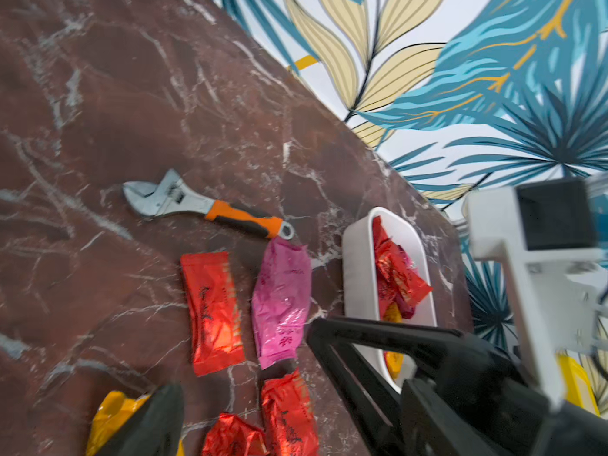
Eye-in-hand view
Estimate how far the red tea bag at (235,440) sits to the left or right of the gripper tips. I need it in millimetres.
left 47
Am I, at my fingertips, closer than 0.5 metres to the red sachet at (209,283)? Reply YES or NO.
YES.
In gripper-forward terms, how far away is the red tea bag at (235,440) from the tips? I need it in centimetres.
8.2
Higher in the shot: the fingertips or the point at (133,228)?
The point at (133,228).
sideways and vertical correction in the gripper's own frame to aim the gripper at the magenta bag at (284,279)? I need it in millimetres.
left 7, then down 107
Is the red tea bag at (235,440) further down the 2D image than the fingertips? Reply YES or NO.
YES.
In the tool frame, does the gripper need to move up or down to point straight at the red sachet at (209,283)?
down
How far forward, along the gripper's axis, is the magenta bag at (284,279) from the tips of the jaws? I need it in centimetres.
20.2
